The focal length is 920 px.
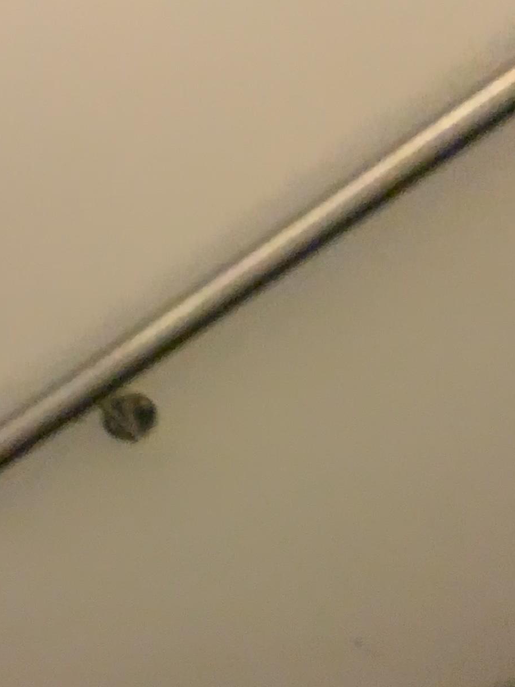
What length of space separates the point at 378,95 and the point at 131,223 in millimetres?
280

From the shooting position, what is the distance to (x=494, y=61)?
0.94m

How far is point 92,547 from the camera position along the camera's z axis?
1.07 metres

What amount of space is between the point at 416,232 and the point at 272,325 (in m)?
0.19

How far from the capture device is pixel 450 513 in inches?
47.3

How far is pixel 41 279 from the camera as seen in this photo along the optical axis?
923 millimetres

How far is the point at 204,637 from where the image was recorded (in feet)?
3.86

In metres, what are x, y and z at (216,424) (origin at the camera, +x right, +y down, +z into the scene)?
(-0.05, 0.09, 1.05)

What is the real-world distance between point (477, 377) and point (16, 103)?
0.61 meters

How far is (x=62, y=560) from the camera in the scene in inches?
42.1

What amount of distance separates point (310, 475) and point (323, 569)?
152 mm

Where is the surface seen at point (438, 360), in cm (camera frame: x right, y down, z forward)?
(21, 2, 109)

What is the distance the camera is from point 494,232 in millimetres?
1041

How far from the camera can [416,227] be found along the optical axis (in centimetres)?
101

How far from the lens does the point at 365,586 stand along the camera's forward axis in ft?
4.00

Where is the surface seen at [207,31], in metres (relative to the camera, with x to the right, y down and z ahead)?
(-0.05, -0.29, 0.87)

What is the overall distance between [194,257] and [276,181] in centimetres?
11

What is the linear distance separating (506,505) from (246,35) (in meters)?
0.70
